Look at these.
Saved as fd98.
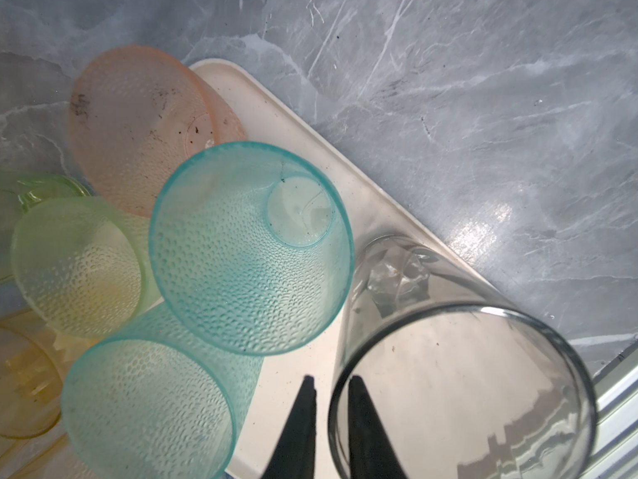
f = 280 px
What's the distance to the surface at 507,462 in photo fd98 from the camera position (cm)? That's 10.5cm.
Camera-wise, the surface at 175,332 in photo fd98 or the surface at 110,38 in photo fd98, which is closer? I'd say the surface at 175,332 in photo fd98.
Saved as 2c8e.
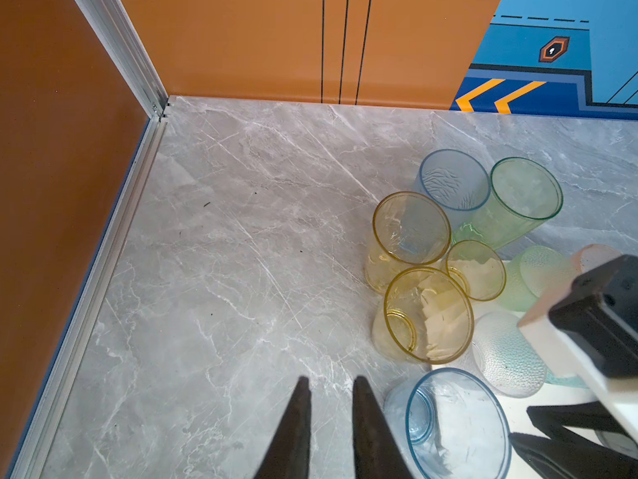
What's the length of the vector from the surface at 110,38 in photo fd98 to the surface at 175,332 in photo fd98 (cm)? roughly 21.3cm
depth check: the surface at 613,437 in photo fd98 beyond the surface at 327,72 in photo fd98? yep
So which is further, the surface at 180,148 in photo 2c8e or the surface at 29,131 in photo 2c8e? The surface at 180,148 in photo 2c8e is farther.
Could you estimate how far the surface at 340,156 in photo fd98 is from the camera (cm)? 19.5cm.
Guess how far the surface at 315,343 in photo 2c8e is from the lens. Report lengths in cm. Depth: 37.8cm.
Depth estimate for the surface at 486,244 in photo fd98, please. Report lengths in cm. That's 21.3cm.
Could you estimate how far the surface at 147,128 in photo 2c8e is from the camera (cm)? About 57.9cm from the camera.
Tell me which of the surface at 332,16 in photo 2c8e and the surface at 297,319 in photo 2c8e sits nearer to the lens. That's the surface at 297,319 in photo 2c8e.
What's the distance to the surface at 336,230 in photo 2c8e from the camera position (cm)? It's about 44.7cm away.
